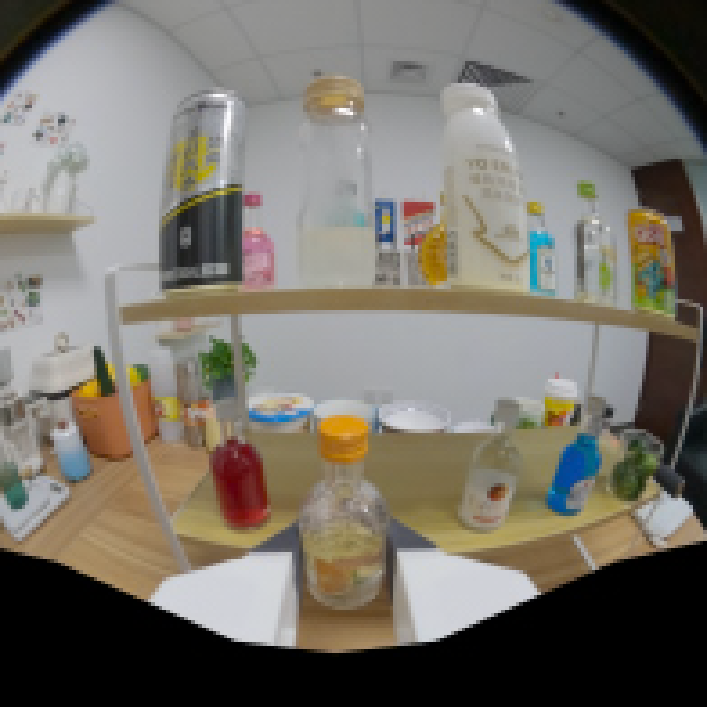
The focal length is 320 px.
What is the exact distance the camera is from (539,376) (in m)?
2.004

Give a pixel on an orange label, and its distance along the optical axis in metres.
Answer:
[492, 485], 0.183 metres

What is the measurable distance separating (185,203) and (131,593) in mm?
423

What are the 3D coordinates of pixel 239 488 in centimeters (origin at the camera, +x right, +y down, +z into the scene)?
(-7.6, 9.2, 19.0)

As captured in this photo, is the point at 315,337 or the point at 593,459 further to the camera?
the point at 315,337

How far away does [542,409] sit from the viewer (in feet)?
1.993

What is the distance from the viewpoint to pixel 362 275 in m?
0.169

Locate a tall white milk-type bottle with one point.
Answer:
[481, 185]

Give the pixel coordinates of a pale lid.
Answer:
[337,91]

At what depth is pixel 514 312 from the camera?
5.65 inches

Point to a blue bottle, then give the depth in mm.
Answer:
(571, 474), 189 mm

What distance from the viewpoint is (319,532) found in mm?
96

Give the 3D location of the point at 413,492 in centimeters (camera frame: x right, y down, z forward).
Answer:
(5.3, 12.0, 25.2)

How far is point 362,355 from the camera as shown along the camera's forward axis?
201.8 centimetres

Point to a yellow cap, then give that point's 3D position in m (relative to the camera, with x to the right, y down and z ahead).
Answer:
(344, 441), at (-0.003, 0.026, 0.091)

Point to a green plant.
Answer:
(229, 362)

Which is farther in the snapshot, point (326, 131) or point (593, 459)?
point (593, 459)

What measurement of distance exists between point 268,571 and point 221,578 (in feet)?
0.049

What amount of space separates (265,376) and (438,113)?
226.8 cm

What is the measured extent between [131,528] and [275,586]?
46.4cm

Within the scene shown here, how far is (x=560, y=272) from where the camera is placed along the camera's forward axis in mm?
1845

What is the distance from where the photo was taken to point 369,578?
10.3cm

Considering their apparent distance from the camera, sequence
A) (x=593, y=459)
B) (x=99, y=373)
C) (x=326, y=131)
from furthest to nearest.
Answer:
(x=99, y=373)
(x=593, y=459)
(x=326, y=131)
